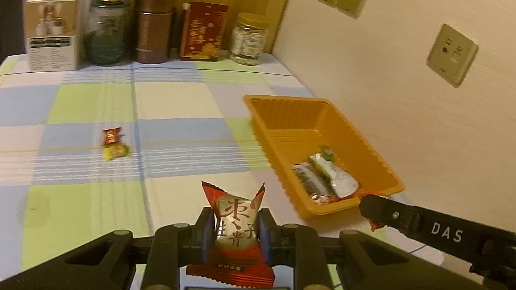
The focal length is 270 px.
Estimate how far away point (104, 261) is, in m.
0.071
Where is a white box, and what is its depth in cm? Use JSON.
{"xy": [53, 30], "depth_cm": 47.3}
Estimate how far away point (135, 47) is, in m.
0.640
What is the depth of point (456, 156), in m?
0.365
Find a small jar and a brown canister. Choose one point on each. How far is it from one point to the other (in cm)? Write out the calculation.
Small jar: at (249, 39), depth ≈ 72.0 cm
Brown canister: at (155, 24), depth ≈ 60.0 cm
Difference in the image plane ≈ 23.3 cm
Depth difference = 72.0 - 60.0 = 12.0 cm
Distance = √(difference in the image plane² + depth difference²) = √(23.3² + 12.0²) = 26.2 cm
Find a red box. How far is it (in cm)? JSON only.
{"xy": [204, 31], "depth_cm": 66.6}
